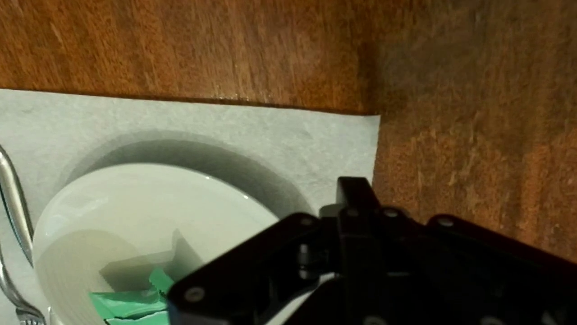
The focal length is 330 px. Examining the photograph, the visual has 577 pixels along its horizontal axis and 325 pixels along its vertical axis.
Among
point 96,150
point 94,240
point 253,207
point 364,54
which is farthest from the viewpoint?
point 94,240

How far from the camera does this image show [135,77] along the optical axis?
0.22 m

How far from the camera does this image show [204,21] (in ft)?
0.65

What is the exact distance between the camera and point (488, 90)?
0.20m

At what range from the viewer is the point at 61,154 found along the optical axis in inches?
9.57

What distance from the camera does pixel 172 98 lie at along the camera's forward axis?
0.722ft

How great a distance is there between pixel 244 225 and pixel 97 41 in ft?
0.50

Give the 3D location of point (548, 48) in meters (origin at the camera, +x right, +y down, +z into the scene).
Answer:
(0.146, -0.065, 0.187)

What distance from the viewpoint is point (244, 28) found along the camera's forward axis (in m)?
0.20

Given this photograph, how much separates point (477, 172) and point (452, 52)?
3.19 inches

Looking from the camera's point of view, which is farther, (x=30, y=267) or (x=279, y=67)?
(x=30, y=267)

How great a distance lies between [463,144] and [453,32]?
6.9 cm

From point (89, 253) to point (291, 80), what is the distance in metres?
0.21

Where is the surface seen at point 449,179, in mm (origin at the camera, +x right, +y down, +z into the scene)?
(107, 11, 223)

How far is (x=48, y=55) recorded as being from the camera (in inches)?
8.53

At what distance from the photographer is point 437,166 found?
0.22 metres

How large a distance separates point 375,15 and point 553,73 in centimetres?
10.9

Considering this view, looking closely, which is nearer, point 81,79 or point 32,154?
point 81,79

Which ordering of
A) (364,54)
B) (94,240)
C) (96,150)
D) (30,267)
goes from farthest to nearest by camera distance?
(30,267), (94,240), (96,150), (364,54)

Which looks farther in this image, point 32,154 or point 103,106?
point 32,154

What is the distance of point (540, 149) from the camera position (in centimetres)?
20.9

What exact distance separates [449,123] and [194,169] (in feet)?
0.57

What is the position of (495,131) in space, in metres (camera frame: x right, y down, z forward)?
(0.129, -0.020, 0.207)
